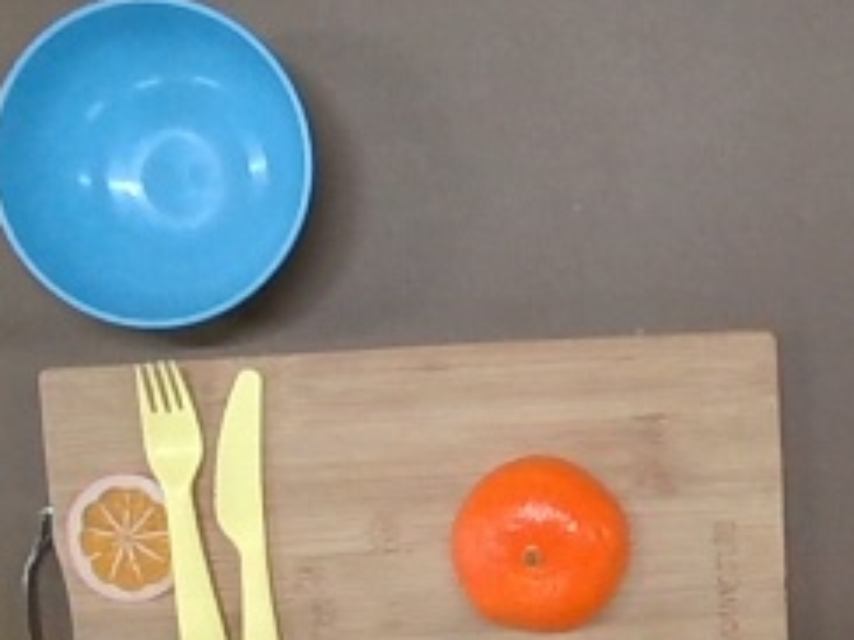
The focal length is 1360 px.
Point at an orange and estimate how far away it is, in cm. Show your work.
Pixel: (540, 533)
Opposite edges: (453, 543), (628, 543)
Span in pixels = 628 - 453 = 175 px
True span ≈ 7.3 cm
Depth = focal length * true span / span in pixels = 1360 * 7.3 / 175 = 56.7 cm
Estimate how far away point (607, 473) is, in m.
0.600
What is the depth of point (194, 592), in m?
0.609
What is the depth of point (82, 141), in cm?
58.1
